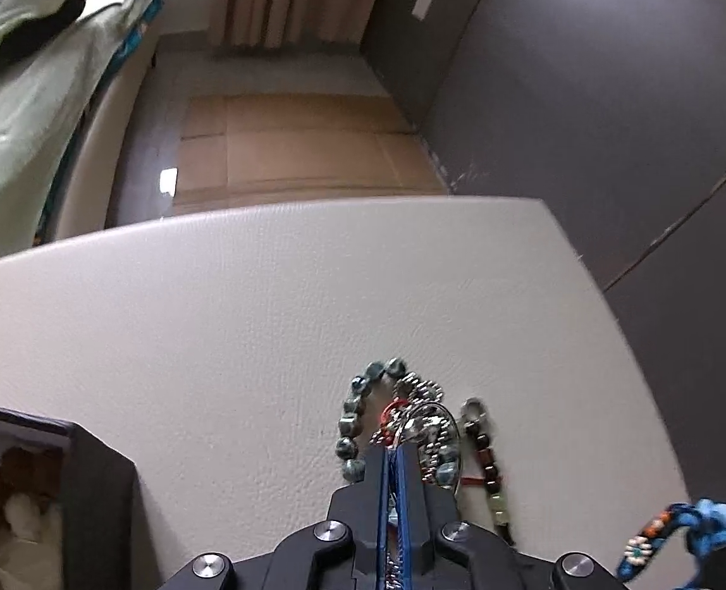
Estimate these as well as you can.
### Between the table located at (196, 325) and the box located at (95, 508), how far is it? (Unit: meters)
Around 0.095 m

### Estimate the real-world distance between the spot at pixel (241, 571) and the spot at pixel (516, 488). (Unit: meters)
Around 0.137 m

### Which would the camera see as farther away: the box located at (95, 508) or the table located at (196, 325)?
The table

